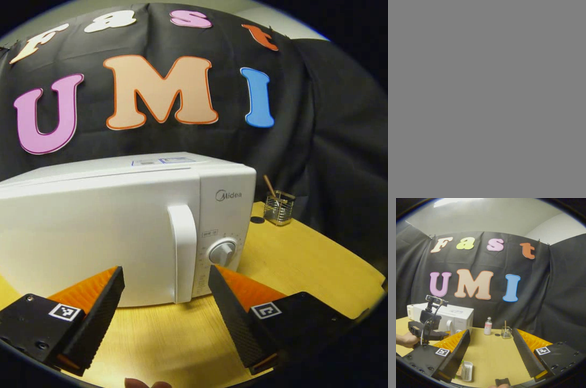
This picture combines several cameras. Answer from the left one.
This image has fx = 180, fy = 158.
**Question:** In this image, which is closer: the round dial at pixel column 222, row 252 or the white microwave oven at pixel column 99, row 237?
**Answer:** The white microwave oven is nearer the lens.

**Question:** In this image, which is closer: the spot at pixel column 249, row 291 or the spot at pixel column 240, row 200?
**Answer:** The spot at pixel column 249, row 291 is nearer the lens.

**Question:** In this image, which is closer: the stick at pixel column 270, row 187 or the spot at pixel column 215, row 184?
**Answer:** The spot at pixel column 215, row 184 is nearer the lens.

**Question:** In this image, which is closer: the spot at pixel column 201, row 119 or the spot at pixel column 185, row 197?
**Answer:** The spot at pixel column 185, row 197 is nearer the lens.

